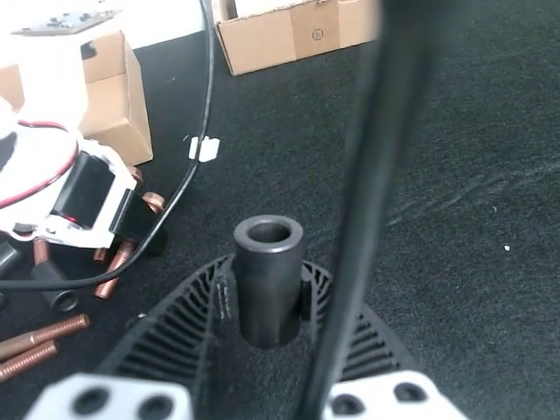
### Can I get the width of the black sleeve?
~19 millimetres

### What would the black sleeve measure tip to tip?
~41 millimetres

